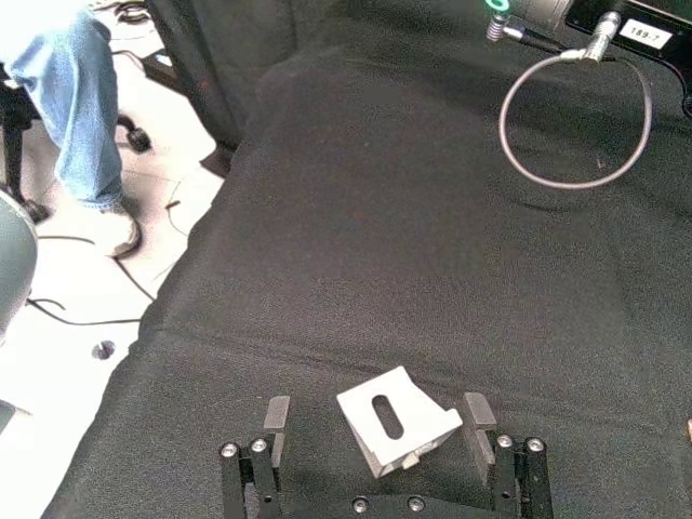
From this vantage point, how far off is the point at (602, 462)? 0.191 meters
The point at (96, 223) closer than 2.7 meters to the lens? Yes
